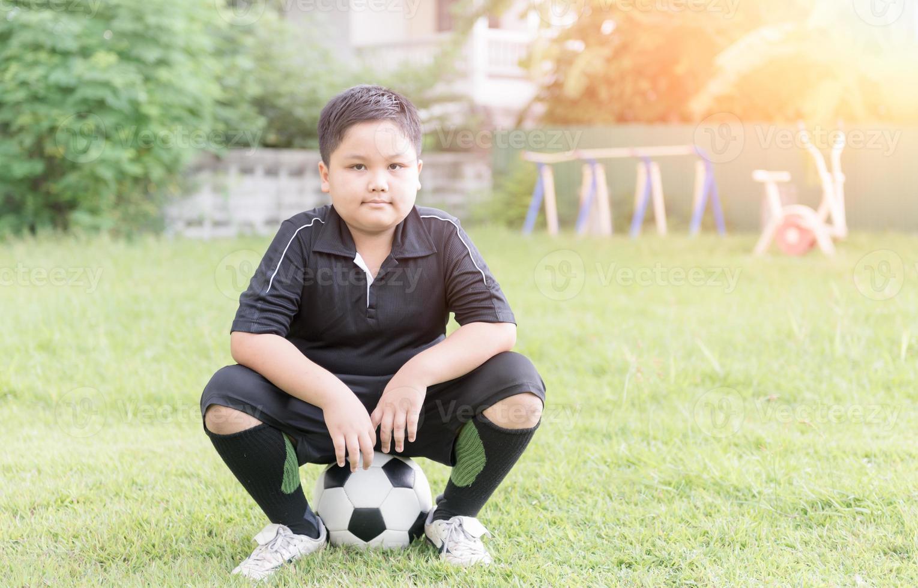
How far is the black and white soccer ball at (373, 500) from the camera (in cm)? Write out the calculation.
Edge pixels: (312, 501), (433, 500)
True span: about 31.7 cm
Span in pixels = sqrt((433 - 312)^2 + (501 - 500)^2) = 121 px
Focal length: about 870 px
Depth = focal length * true span / span in pixels = 870 * 31.7 / 121 = 227.9 cm
